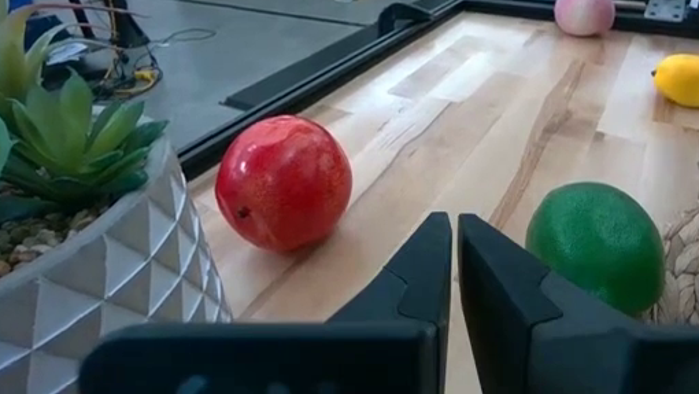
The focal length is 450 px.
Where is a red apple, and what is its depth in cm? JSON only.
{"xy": [283, 184], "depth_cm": 24.9}
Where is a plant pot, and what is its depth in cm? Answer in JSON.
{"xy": [130, 273], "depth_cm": 15.5}
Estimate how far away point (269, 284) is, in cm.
25.8
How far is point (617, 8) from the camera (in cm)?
71.0
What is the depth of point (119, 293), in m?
0.152
